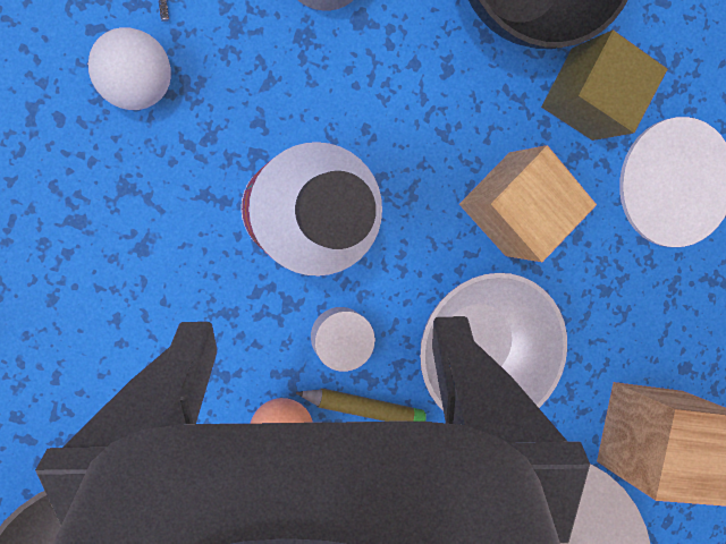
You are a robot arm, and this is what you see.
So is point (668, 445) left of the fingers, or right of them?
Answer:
right
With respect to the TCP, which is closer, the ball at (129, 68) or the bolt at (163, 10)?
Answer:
ball
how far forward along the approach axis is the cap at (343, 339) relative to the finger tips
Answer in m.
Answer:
0.172
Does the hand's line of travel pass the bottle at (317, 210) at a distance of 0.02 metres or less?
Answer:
Yes
